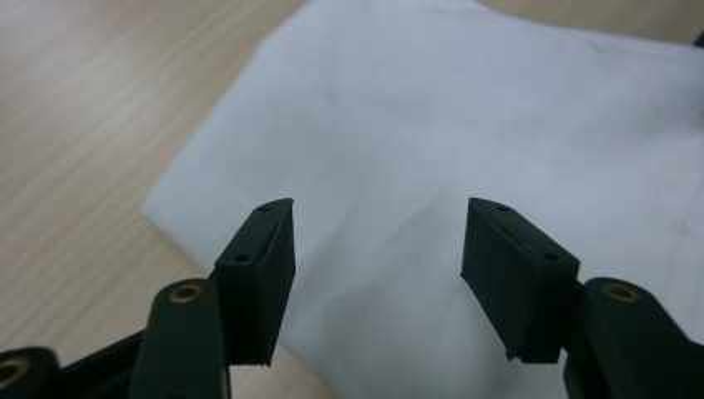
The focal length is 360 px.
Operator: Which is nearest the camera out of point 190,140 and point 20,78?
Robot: point 190,140
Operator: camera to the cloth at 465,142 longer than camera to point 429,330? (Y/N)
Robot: Y
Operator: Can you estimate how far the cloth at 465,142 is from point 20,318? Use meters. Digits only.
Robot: 0.199
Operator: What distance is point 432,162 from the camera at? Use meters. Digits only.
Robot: 0.151
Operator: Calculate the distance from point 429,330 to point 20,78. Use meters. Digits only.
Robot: 0.250
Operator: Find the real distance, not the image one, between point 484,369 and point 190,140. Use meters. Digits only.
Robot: 0.156
